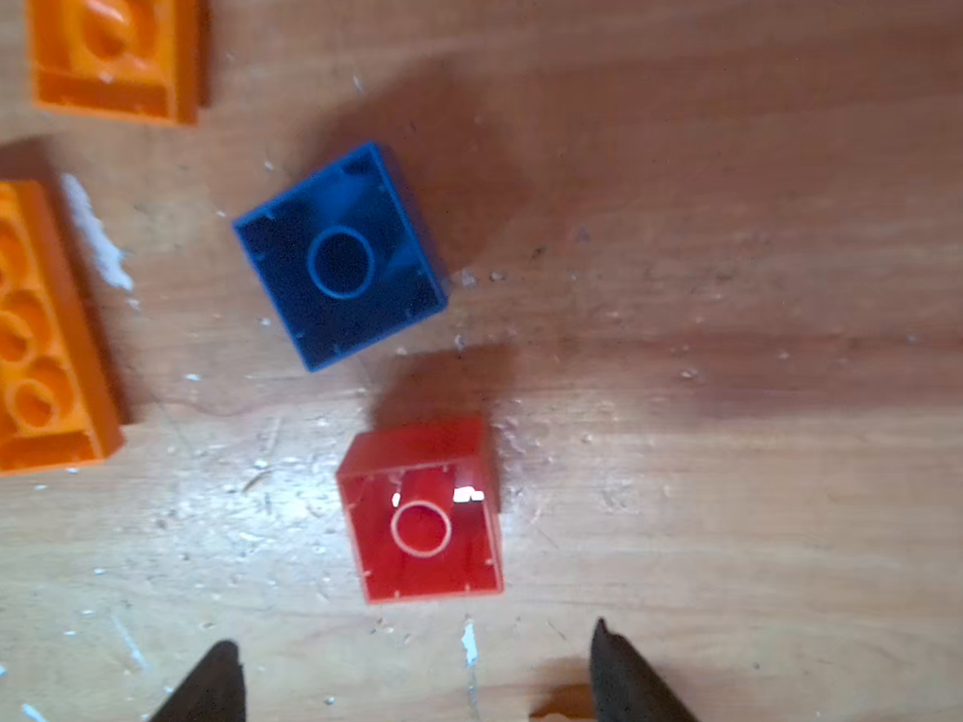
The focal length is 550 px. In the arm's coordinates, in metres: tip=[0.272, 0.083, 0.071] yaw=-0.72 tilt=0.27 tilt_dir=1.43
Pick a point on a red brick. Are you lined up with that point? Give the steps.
Red brick: pixel (420, 508)
Where the gripper would land: (442, 561)
Gap right in the picture ≈ -0.005 m
Gap up in the picture ≈ 0.010 m
Picture right, in the arm's axes = (cos(yaw), sin(yaw)) = (cos(-0.72), sin(-0.72)) = (0.752, -0.659)
Picture up, in the arm's axes = (-sin(yaw), cos(yaw)) = (0.659, 0.752)
Move = gap right × picture right + gap up × picture up = -0.005 × (0.752, -0.659) + 0.010 × (0.659, 0.752) = (0.003, 0.011) m
Target = tip + move = (0.272, 0.083) + (0.003, 0.011) = (0.275, 0.094) m
Length of the move = √(0.003² + 0.011²) = 0.011 m
Lined up (within 0.02 m)? 0.011 < 0.02, so yes
